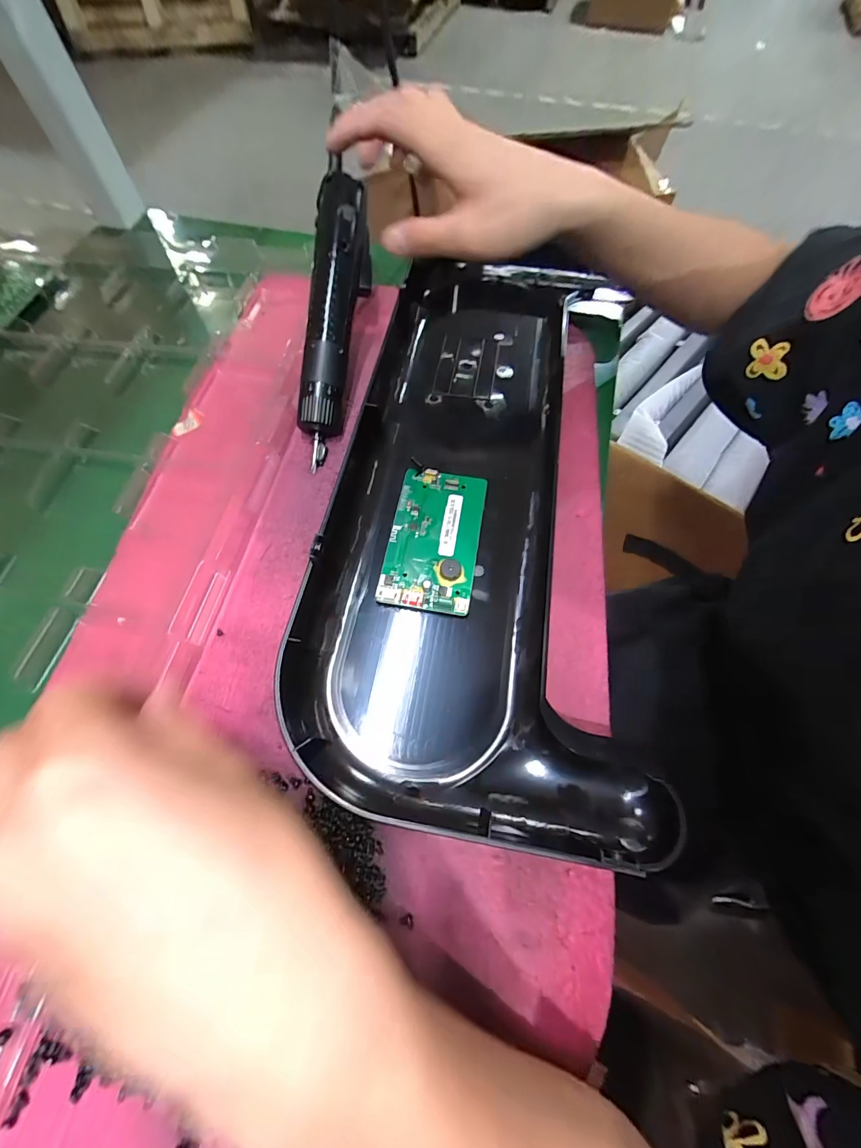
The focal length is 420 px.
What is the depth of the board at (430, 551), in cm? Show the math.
Opposite edges: (442, 472), (420, 611)
True span parallel to the image plane ≈ 9.6 cm
Span in the image = sqrt((442 - 420)^2 + (611 - 472)^2) = 141 px
Depth = focal length * true span / span in the image = 420 * 9.6 / 141 = 28.6 cm
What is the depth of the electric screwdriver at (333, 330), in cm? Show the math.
Opposite edges: (339, 157), (311, 470)
True span parallel to the image plane ≈ 24.6 cm
Span in the image = sqrt((339 - 311)^2 + (470 - 157)^2) = 314 px
Depth = focal length * true span / span in the image = 420 * 24.6 / 314 = 32.9 cm
